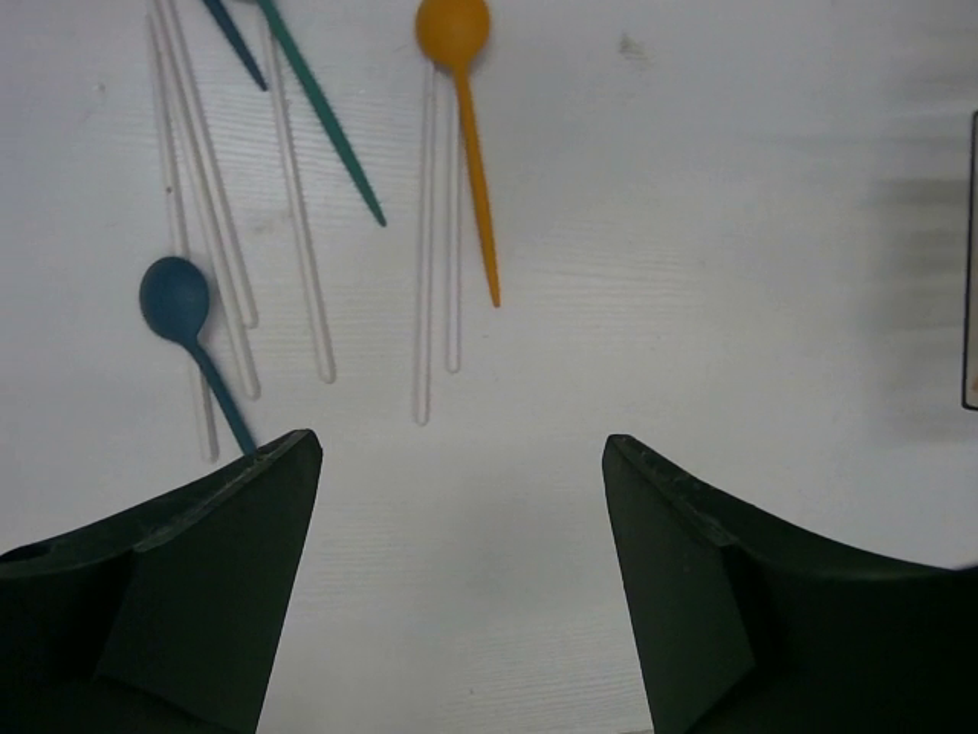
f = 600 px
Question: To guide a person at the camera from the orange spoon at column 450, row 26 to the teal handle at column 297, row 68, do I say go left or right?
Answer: left

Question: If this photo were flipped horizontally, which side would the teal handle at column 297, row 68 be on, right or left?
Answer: right

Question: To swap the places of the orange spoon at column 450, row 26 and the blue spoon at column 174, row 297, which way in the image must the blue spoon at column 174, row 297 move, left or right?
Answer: right

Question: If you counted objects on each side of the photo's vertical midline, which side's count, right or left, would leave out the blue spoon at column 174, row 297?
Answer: right

